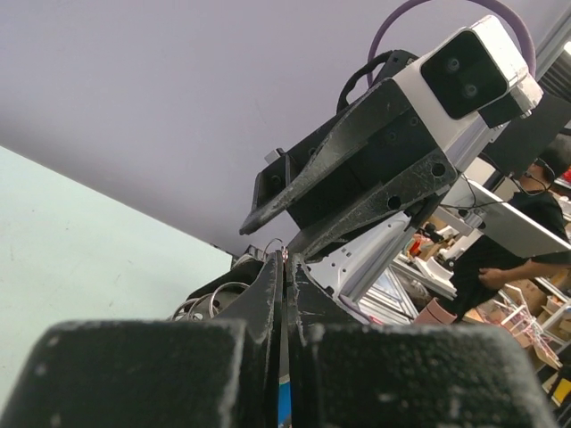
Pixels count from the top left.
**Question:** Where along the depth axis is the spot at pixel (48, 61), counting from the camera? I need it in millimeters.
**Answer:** I'd say 651 mm.

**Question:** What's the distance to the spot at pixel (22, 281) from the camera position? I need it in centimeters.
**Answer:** The depth is 42.7 cm.

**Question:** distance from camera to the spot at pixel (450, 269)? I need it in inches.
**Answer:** The camera is 55.7 in from the spot at pixel (450, 269).

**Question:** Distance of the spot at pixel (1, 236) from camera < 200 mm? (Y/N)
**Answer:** N

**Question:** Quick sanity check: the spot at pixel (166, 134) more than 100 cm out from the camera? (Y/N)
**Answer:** N

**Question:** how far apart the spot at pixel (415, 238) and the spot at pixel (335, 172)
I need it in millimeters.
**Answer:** Estimated: 1309 mm.

